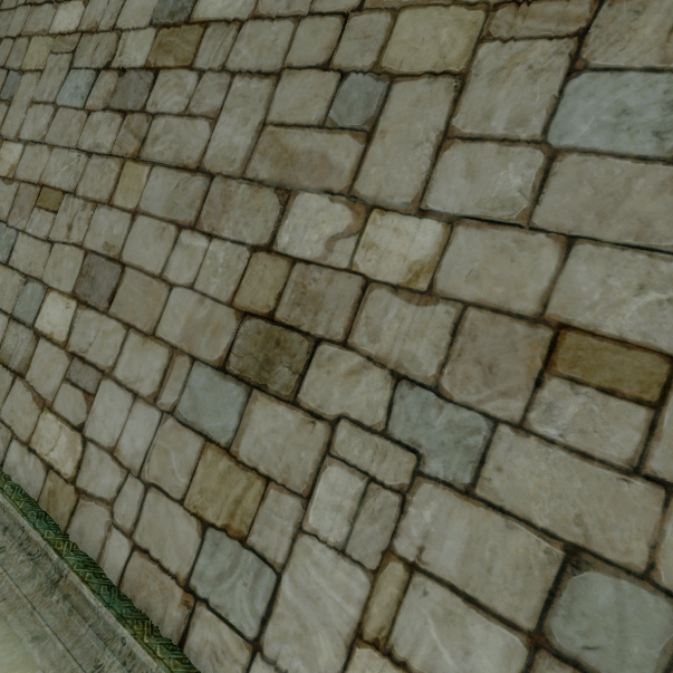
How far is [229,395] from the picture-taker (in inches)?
76.0

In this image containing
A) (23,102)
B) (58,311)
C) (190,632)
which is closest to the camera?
(190,632)

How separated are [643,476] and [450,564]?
2.45 feet

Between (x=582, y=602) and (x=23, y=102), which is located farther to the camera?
(x=23, y=102)

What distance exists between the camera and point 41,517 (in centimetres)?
236

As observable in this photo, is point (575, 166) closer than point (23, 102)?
Yes

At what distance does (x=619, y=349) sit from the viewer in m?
1.25

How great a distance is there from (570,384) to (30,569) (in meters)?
3.02

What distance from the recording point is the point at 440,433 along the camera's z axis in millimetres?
1463

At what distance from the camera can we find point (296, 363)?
1.78 metres

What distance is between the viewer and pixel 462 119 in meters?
1.62

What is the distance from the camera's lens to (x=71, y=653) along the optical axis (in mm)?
1835

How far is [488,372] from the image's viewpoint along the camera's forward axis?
56.0 inches

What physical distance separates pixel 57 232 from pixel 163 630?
2.82 metres

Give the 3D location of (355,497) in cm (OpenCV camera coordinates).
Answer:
(9, 71, 158)

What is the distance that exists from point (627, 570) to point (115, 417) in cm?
259

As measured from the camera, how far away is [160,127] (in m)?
2.52

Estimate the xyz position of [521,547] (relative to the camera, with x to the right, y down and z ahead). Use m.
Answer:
(0.68, 0.77, 1.29)

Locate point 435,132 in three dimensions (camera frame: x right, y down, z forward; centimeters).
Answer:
(47, -96, 167)

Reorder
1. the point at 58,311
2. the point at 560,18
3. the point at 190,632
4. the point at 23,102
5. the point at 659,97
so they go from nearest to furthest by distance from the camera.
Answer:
the point at 659,97, the point at 560,18, the point at 190,632, the point at 58,311, the point at 23,102

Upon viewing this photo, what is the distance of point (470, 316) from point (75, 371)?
2.58 metres

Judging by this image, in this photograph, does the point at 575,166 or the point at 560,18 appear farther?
the point at 560,18

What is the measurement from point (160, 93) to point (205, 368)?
2070 mm
